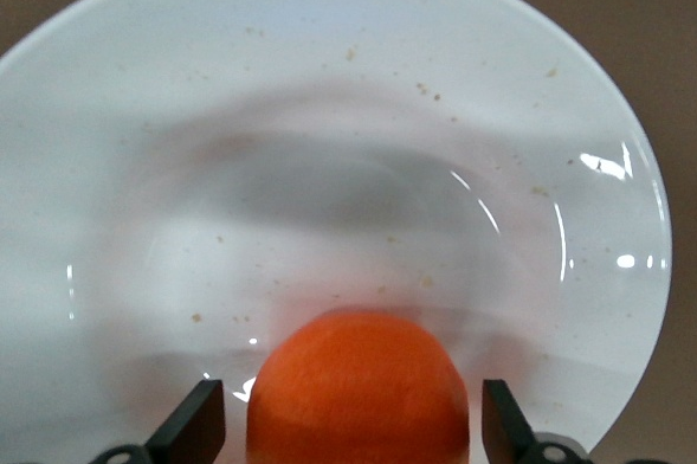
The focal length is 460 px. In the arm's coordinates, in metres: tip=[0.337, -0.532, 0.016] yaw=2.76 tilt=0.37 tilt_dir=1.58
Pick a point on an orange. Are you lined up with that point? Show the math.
Orange: pixel (359, 407)
Spot straight below the gripper: (348, 353)
Error right in the image ≈ 0.000 m
Error up in the image ≈ 0.022 m (as if seen from straight overhead; perspective puts the point's pixel below the landing spot)
Image right, in the arm's axes = (cos(yaw), sin(yaw)) = (cos(2.76), sin(2.76)) = (-0.928, 0.372)
Image up, in the arm's axes = (-sin(yaw), cos(yaw)) = (-0.372, -0.928)
Move = error right * image right + error up * image up = 0.000 * (-0.928, 0.372) + 0.022 * (-0.372, -0.928) = (-0.008, -0.020) m
New position = tip + move = (0.337, -0.532) + (-0.008, -0.020) = (0.329, -0.552) m
Length of the move = sqrt((-0.008)^2 + (-0.020)^2) = 0.022 m
Lined up (within 0.02 m)? 0.022 >= 0.02, so no
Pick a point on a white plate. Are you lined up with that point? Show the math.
White plate: pixel (256, 139)
Spot straight below the gripper: (348, 353)
Error right in the image ≈ -0.024 m
Error up in the image ≈ 0.089 m
Image right, in the arm's axes = (cos(yaw), sin(yaw)) = (cos(2.76), sin(2.76)) = (-0.928, 0.372)
Image up, in the arm's axes = (-sin(yaw), cos(yaw)) = (-0.372, -0.928)
Move = error right * image right + error up * image up = -0.024 * (-0.928, 0.372) + 0.089 * (-0.372, -0.928) = (-0.011, -0.092) m
New position = tip + move = (0.337, -0.532) + (-0.011, -0.092) = (0.326, -0.624) m
Length of the move = sqrt((-0.011)^2 + (-0.092)^2) = 0.093 m
Lined up (within 0.02 m)? 0.093 >= 0.02, so no
